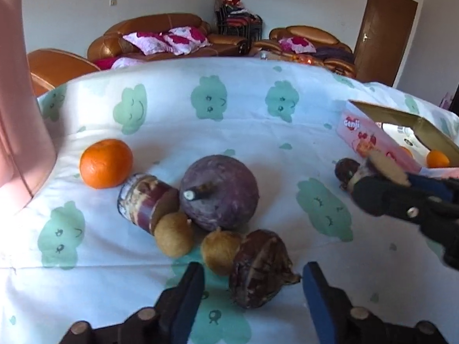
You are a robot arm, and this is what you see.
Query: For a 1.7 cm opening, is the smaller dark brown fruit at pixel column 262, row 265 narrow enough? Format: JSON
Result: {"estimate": false}
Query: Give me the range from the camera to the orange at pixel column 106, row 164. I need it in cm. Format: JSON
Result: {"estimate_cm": 15.6}
